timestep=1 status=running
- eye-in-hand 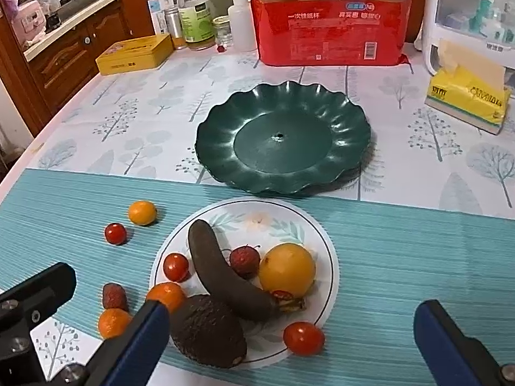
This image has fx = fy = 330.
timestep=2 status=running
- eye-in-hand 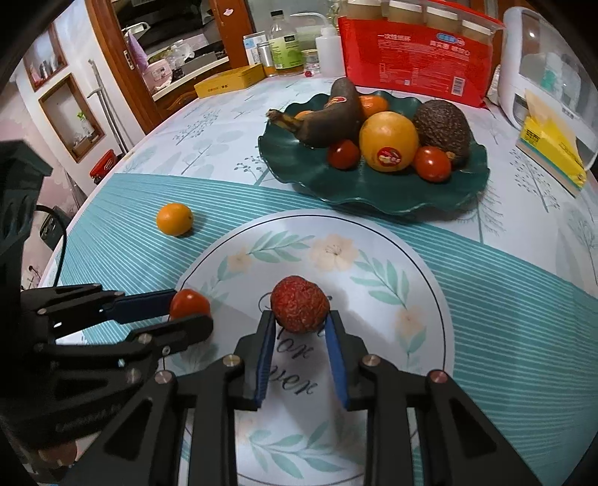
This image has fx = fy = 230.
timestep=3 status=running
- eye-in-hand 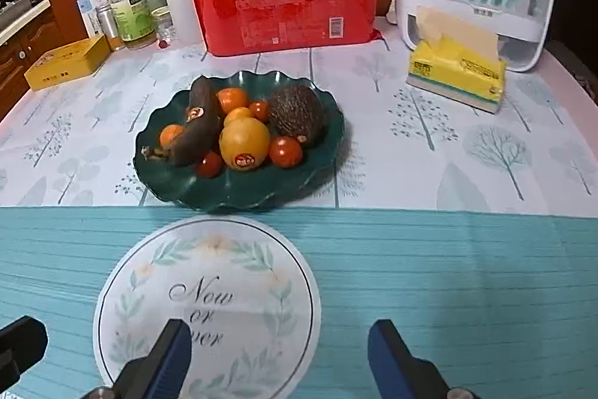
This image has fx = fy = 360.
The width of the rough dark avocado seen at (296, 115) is 6.0 cm.
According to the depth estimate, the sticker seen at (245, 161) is 35.6 cm from the camera.
